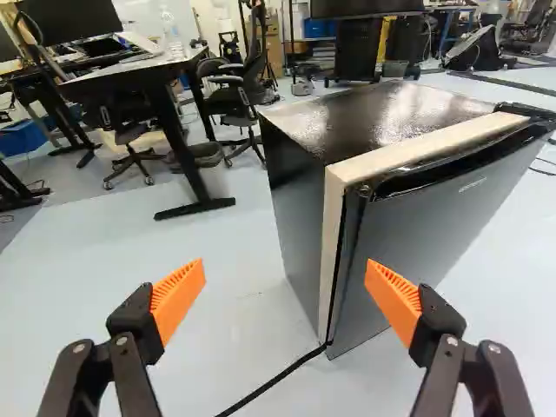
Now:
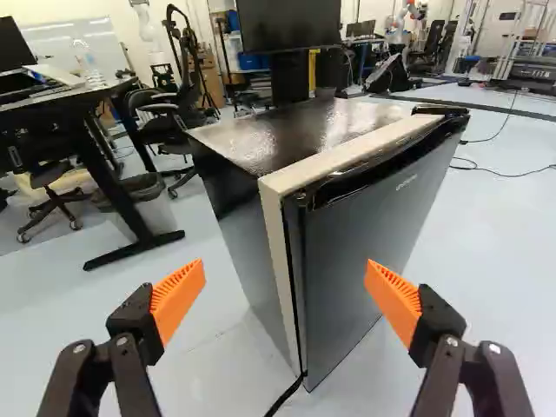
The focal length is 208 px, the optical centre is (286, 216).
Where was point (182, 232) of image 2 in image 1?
[233, 199]
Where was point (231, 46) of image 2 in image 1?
[298, 11]
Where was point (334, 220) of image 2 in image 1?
[390, 212]
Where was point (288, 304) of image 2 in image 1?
[329, 279]
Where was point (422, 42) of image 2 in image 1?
[524, 12]
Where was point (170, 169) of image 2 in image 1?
[227, 139]
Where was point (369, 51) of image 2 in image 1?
[456, 20]
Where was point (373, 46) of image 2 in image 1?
[462, 14]
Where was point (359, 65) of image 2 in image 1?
[440, 36]
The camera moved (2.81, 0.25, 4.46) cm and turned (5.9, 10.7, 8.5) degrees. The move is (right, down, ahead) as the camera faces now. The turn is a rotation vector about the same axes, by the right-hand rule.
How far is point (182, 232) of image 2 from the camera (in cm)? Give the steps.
Same point in image 1: (233, 199)
Lens distortion: small
Corrected for the turn = (233, 199) rotated by (-5.9, -10.7, -8.5) degrees = (189, 232)
Shift in x = 189 - 182 = 7 px, too small to triangulate
Estimated depth ≈ 135.3 cm
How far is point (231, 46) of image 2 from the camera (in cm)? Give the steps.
Same point in image 1: (298, 11)
Lens distortion: small
Corrected for the turn = (298, 11) rotated by (-5.9, -10.7, -8.5) degrees = (233, 49)
Shift in y = 49 - 46 = 3 px, too small to triangulate
Estimated depth ≈ 398.3 cm
